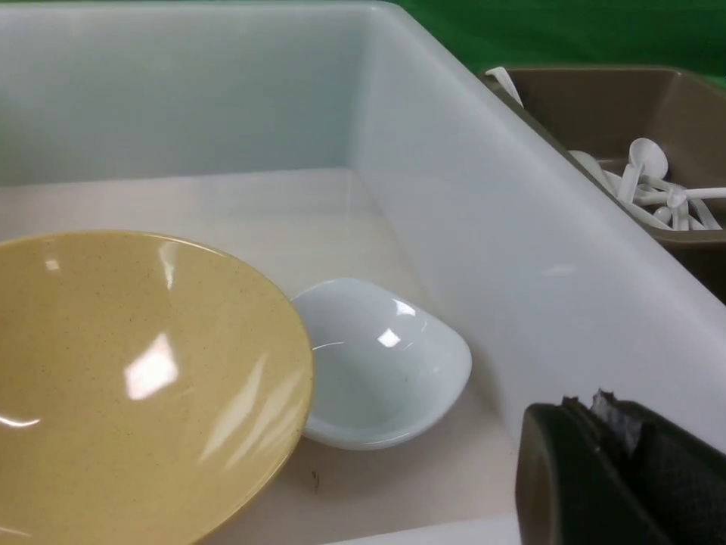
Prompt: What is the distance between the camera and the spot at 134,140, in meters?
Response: approximately 0.581 meters

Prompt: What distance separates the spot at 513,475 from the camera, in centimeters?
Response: approximately 38.9 centimeters

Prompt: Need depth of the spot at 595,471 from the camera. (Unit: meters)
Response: approximately 0.093 meters

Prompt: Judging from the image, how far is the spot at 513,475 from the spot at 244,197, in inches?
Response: approximately 13.1 inches

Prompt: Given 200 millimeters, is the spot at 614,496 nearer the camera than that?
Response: yep

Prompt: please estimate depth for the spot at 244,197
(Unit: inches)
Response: approximately 23.5 inches

